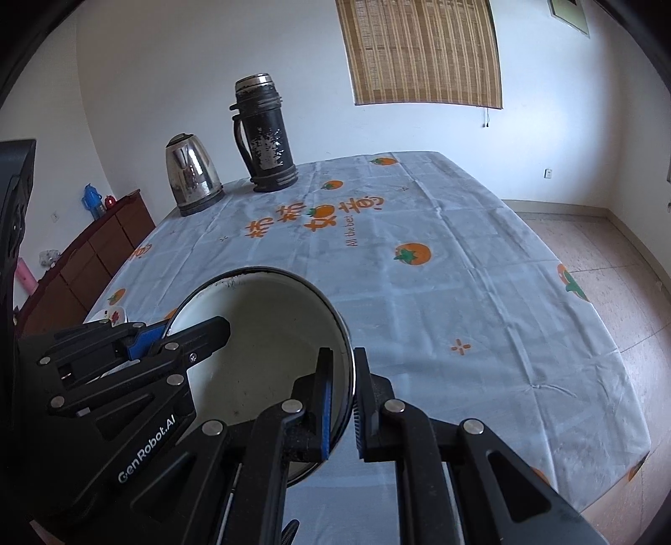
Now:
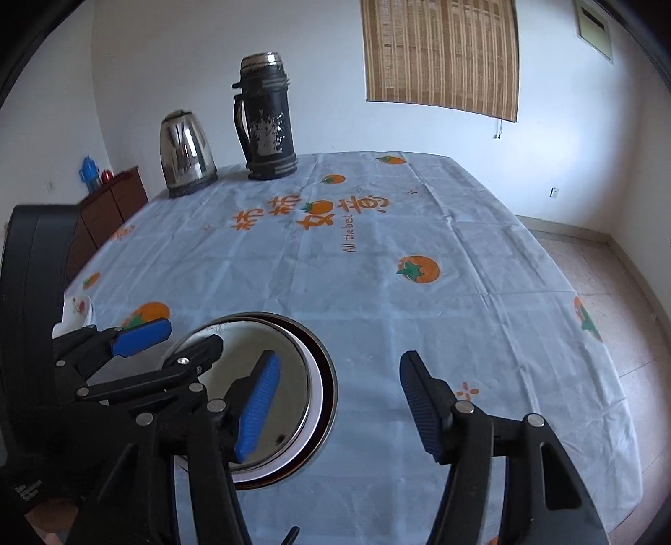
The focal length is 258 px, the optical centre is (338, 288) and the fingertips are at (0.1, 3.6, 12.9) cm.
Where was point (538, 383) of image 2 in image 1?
[525, 338]
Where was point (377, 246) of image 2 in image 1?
[376, 238]
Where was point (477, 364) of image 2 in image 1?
[467, 325]
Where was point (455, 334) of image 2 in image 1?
[447, 303]
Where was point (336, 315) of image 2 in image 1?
[345, 297]
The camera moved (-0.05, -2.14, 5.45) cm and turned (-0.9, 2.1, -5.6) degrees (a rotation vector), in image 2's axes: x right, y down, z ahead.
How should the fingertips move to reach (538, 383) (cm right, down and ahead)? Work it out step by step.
Match in image 1: (525, 338)
Lens distortion: too large to triangulate
Depth ≈ 18.1 cm
Right of the camera ≈ 19.4 cm
Down from the camera ≈ 9.2 cm
From the fingertips = (right, down, depth) − fingertips = (19.4, 9.2, 18.1) − (0.1, 3.6, 12.9) = (19.3, 5.6, 5.2) cm
If I closed now, would that point be between the fingertips? no
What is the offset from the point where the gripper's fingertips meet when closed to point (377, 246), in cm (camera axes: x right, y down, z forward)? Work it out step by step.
Match in image 1: (376, 238)
Lens distortion: small
Corrected for the turn = (376, 238) rotated by (0.9, -2.1, 5.6) degrees = (371, 238)
Parallax in y = 238 − 246 = -8 px, too small to triangulate
Depth ≈ 34.8 cm
Right of the camera ≈ 5.4 cm
Down from the camera ≈ -5.8 cm
From the fingertips = (right, down, depth) − fingertips = (5.4, -5.8, 34.8) − (0.1, 3.6, 12.9) = (5.3, -9.4, 21.9) cm
If I closed now, would that point be between the fingertips? no
